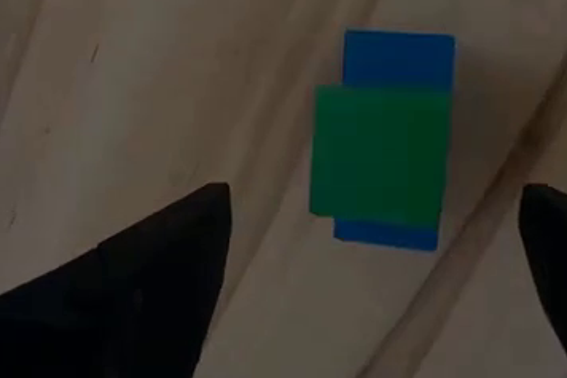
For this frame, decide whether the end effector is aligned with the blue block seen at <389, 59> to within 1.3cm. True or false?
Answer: False
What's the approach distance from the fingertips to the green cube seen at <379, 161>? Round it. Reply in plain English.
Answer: Depth-wise, along the approach, the green cube seen at <379, 161> lies in front of the fingers by 1cm.
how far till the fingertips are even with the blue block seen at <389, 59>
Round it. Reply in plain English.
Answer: The approach-axis offset between the TCP and the blue block seen at <389, 59> is 4cm.
